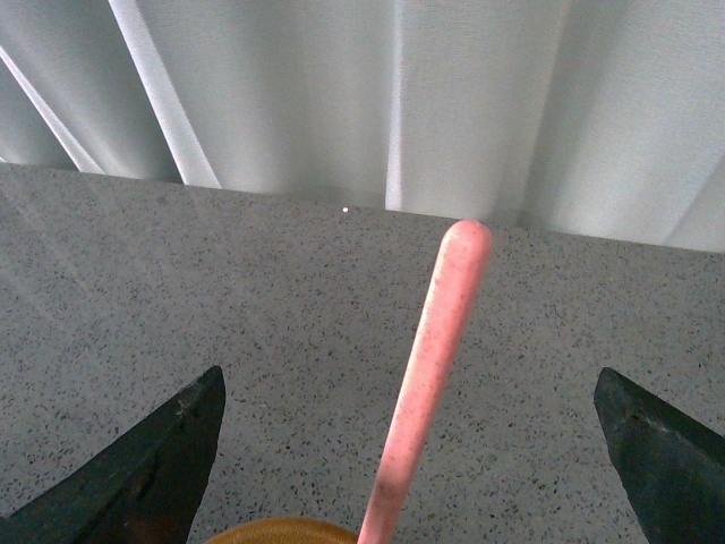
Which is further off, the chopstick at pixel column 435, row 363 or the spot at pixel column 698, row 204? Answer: the spot at pixel column 698, row 204
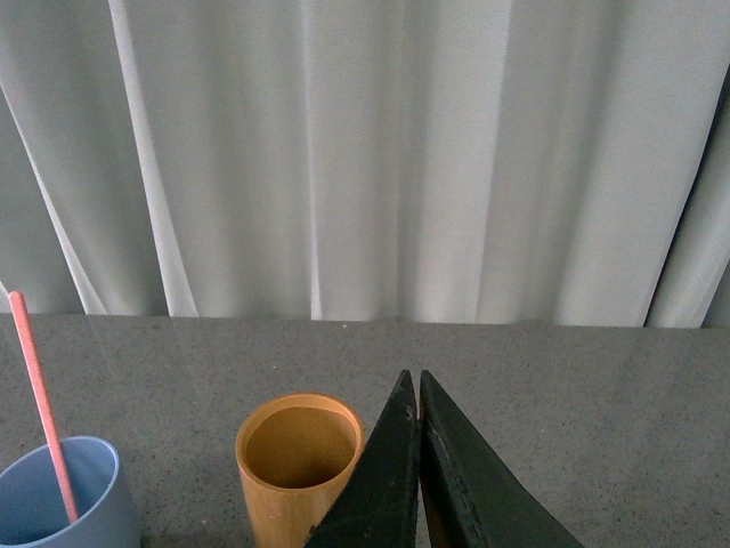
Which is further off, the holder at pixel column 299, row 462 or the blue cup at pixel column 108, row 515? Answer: the holder
